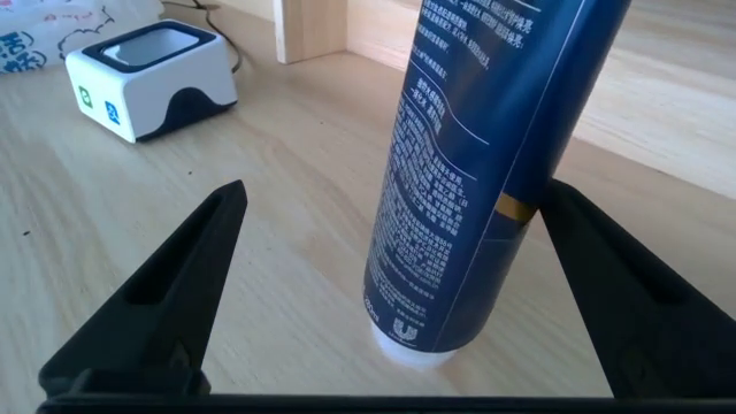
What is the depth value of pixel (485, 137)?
The depth is 9.3 cm.

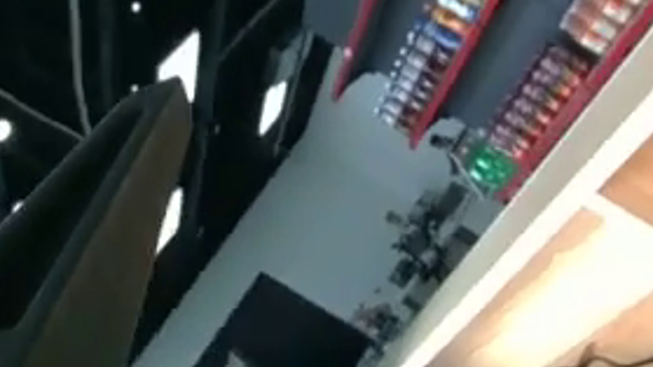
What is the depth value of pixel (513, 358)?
The depth is 104.1 cm.

